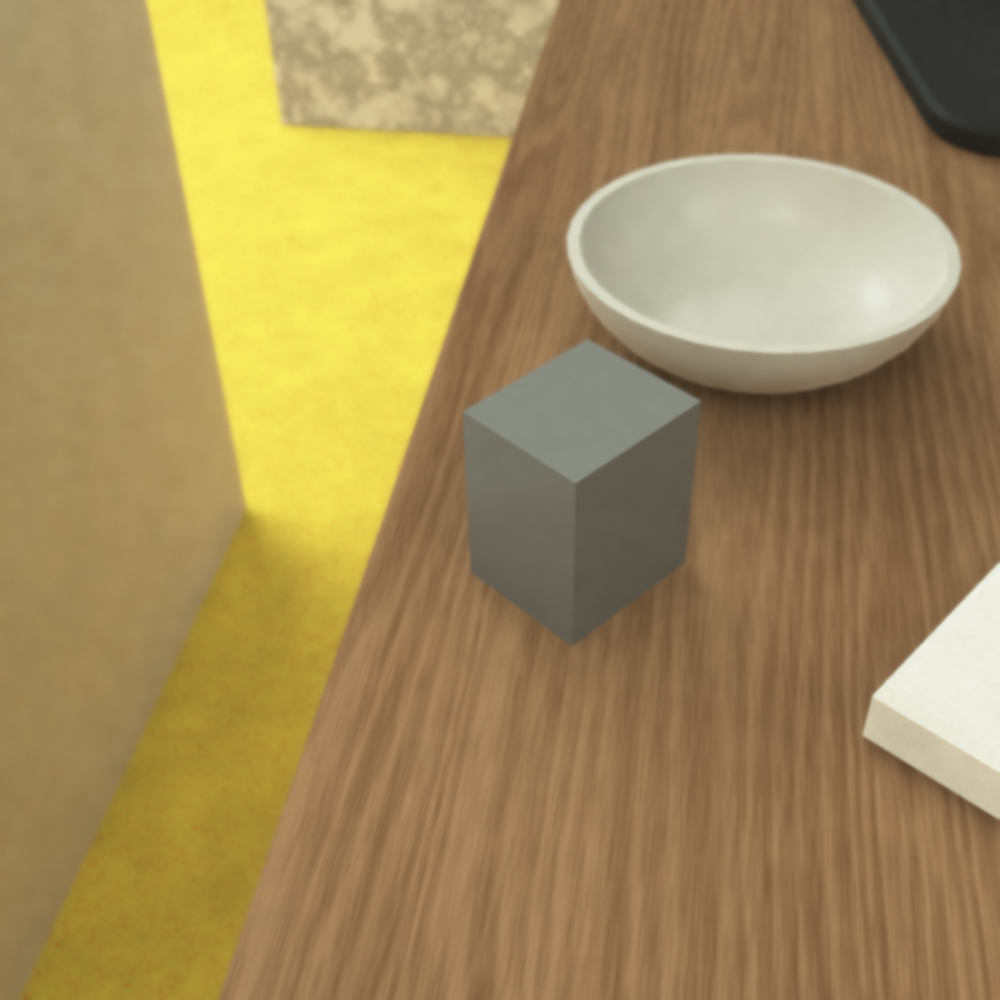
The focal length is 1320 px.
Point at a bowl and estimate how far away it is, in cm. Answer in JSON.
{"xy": [761, 269], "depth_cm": 36.4}
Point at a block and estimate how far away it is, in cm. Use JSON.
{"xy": [579, 487], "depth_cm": 23.9}
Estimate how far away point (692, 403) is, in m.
0.255
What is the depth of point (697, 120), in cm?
44.6
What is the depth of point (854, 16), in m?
0.512
